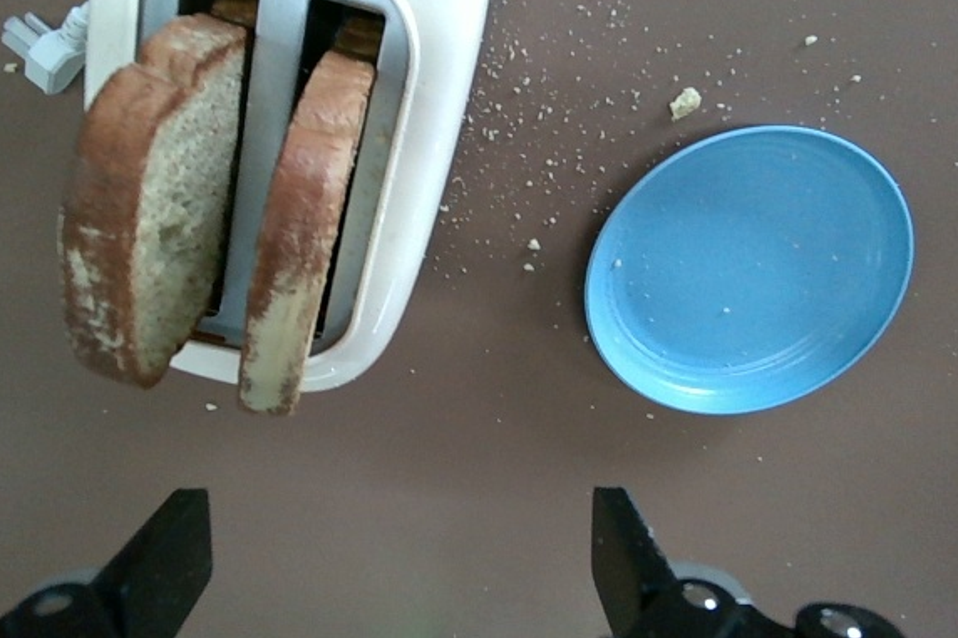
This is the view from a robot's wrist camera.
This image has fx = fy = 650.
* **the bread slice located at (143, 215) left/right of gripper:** Left
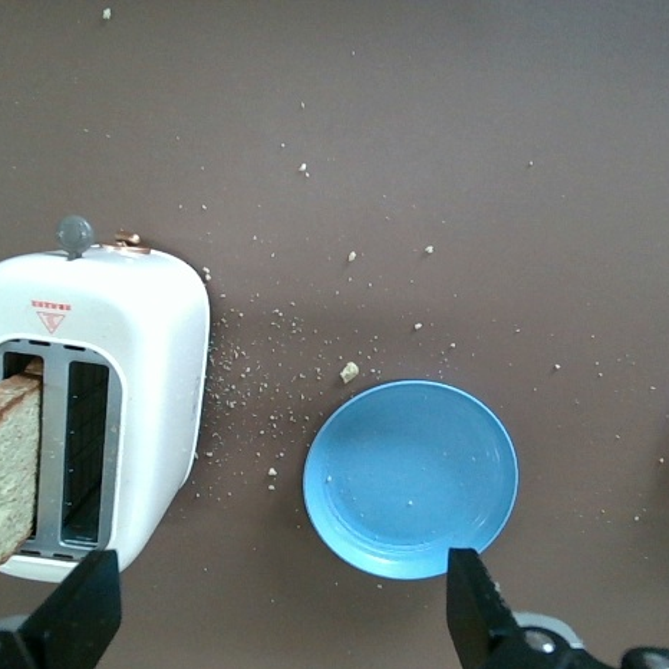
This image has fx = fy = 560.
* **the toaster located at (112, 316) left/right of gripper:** Left
